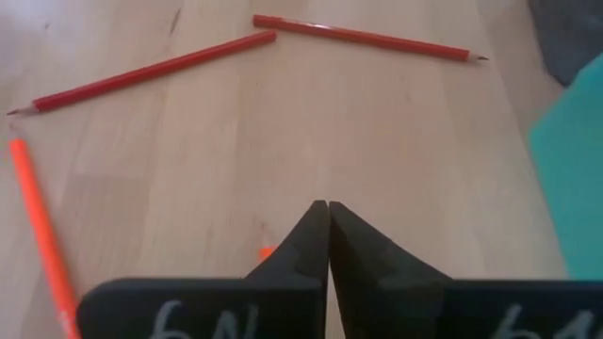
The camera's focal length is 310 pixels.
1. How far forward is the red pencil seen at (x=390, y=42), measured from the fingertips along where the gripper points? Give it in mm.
148 millimetres
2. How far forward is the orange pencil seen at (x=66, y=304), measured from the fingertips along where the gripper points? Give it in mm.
19 millimetres
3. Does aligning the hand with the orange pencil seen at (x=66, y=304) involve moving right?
nope
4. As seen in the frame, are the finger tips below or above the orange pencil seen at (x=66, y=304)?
above
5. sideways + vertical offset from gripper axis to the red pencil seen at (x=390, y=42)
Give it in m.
right by 0.055 metres, up by 0.063 metres
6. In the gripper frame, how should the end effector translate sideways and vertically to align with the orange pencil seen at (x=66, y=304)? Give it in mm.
left by 126 millimetres, down by 59 millimetres
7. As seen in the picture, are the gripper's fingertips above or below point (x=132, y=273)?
above
